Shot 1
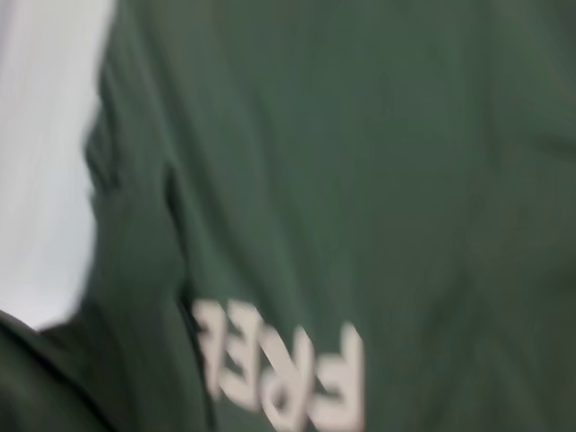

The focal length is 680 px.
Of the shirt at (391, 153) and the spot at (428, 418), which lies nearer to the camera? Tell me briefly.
Going with the spot at (428, 418).
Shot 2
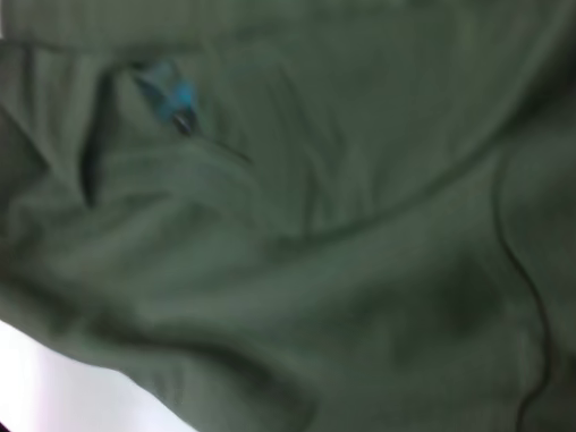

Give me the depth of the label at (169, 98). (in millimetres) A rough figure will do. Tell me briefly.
Approximately 383 mm.
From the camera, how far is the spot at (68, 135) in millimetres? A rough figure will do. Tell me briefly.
Maybe 451 mm.
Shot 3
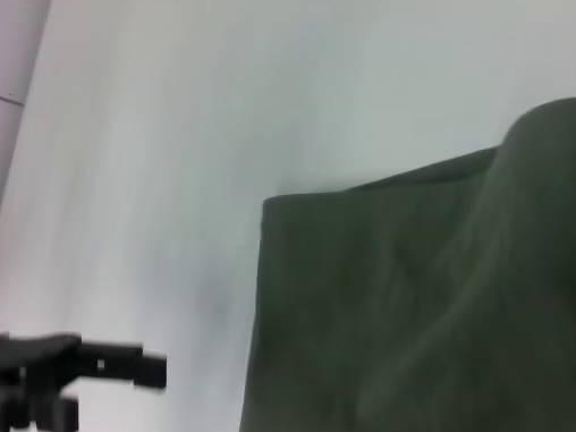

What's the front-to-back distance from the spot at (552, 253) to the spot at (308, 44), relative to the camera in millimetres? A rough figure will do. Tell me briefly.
Roughly 224 mm.
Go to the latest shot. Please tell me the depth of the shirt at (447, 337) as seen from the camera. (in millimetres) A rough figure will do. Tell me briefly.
Somewhere near 286 mm.
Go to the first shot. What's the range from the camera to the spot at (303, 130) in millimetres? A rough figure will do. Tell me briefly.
Approximately 391 mm.
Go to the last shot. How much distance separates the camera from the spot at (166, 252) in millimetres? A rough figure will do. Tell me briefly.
551 mm, roughly.
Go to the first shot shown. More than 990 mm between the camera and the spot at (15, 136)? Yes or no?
no
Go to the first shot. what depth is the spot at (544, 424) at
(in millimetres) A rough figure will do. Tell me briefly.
I'd estimate 248 mm.
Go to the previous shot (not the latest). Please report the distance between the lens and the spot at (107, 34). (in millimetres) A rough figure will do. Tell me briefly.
About 438 mm from the camera.
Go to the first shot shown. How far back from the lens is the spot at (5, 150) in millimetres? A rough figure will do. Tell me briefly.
Somewhere near 800 mm.
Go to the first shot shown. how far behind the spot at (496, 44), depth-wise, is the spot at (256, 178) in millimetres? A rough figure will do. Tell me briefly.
114 mm.
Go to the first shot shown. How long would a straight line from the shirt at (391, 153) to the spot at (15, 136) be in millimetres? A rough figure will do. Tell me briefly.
It comes to 572 mm.
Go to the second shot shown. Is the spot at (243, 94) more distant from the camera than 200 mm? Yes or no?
yes
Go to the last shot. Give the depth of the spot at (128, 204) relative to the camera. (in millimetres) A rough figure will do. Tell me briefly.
621 mm or so.
